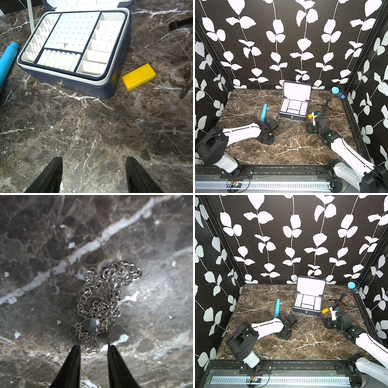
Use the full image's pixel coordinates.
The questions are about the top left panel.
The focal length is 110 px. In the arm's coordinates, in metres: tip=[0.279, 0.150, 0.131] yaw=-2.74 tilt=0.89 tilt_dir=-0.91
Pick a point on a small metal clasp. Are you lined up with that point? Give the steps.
Small metal clasp: pixel (59, 85)
Spot straight below the gripper: (112, 153)
Error right in the image: about -0.106 m
Error up in the image: about 0.129 m
Image right, in the arm's axes = (cos(yaw), sin(yaw)) = (cos(-2.74), sin(-2.74)) = (-0.920, -0.391)
Image up, in the arm's axes = (-sin(yaw), cos(yaw)) = (0.391, -0.920)
Move = error right * image right + error up * image up = -0.106 * (-0.920, -0.391) + 0.129 * (0.391, -0.920) = (0.148, -0.077) m
New position = tip + move = (0.279, 0.150) + (0.148, -0.077) = (0.427, 0.073) m
Length of the move = sqrt(0.148^2 + (-0.077)^2) = 0.167 m
Lined up (within 0.02 m)? 0.167 >= 0.02, so no
